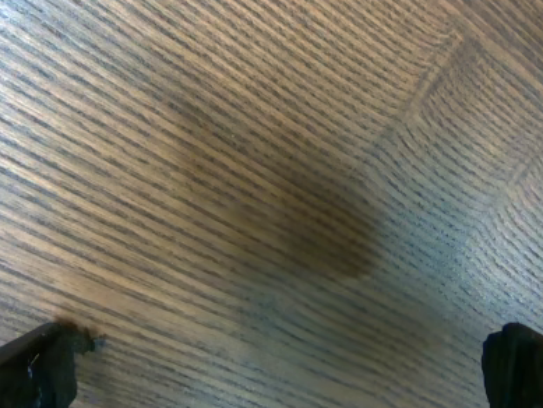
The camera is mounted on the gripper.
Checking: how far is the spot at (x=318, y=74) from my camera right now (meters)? 0.096 meters or so.
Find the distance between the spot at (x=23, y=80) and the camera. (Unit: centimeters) It's roughly 8.5 centimeters from the lens.
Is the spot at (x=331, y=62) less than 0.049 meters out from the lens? no
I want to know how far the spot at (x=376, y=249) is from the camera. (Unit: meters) The spot at (x=376, y=249) sits about 0.112 meters away.
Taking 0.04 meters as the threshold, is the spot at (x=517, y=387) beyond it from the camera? yes
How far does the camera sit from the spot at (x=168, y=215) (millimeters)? 98 millimeters, roughly.
